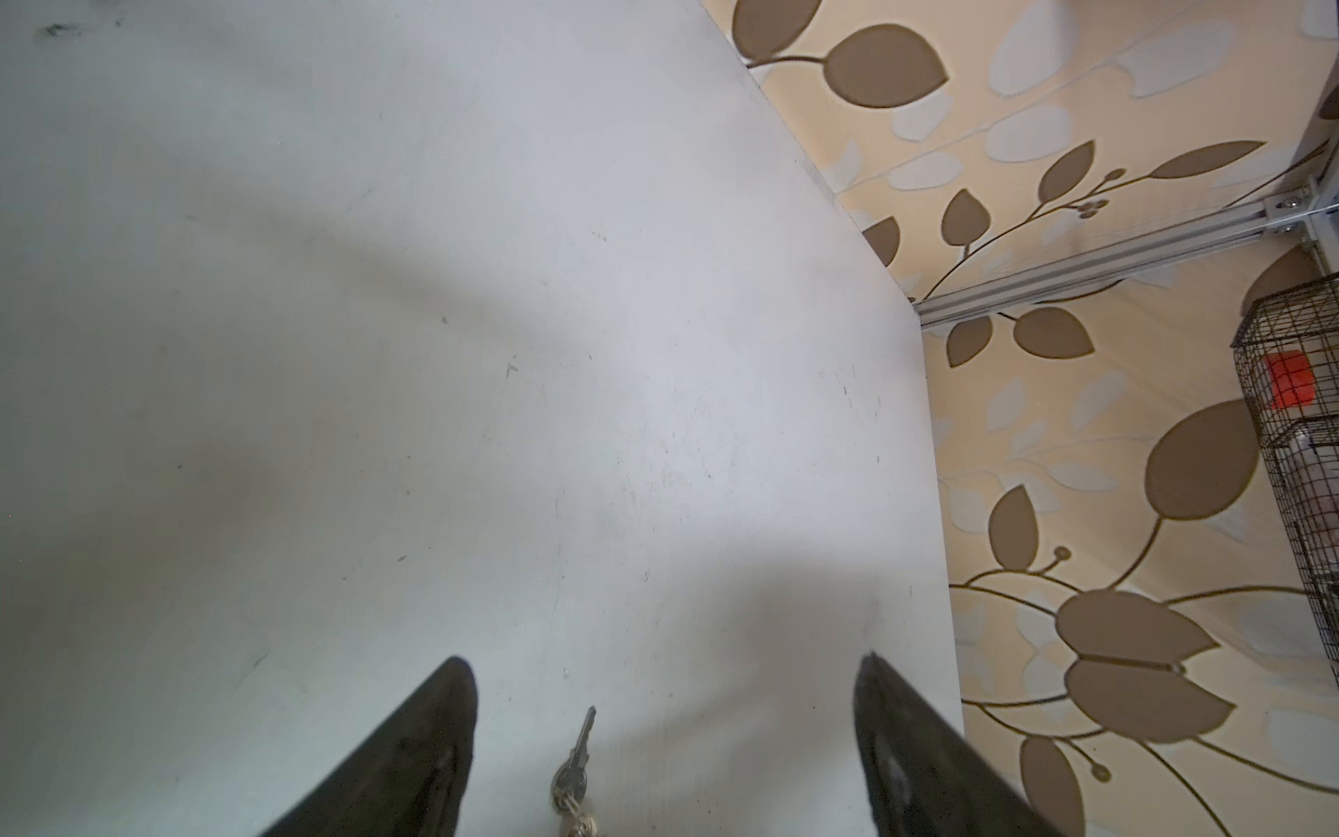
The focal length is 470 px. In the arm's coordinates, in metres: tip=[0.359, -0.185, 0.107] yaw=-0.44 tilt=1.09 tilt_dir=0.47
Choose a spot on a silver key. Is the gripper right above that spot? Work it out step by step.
Silver key: at (579, 754)
Going straight down, the gripper lands at: (446, 648)
Gap right in the picture ≈ 0.057 m
Gap up in the picture ≈ -0.041 m
Picture right, in the arm's axes = (cos(yaw), sin(yaw)) = (cos(-0.44), sin(-0.44)) = (0.905, -0.426)
Picture up, in the arm's axes = (-sin(yaw), cos(yaw)) = (0.426, 0.905)
Move = gap right × picture right + gap up × picture up = 0.057 × (0.905, -0.426) + (-0.041) × (0.426, 0.905) = (0.034, -0.061) m
Goal = tip + move = (0.359, -0.185) + (0.034, -0.061) = (0.393, -0.246) m
Distance to move = √(0.034² + (-0.061)²) = 0.070 m
Lined up (within 0.02 m)? 0.070 ≥ 0.02, so no
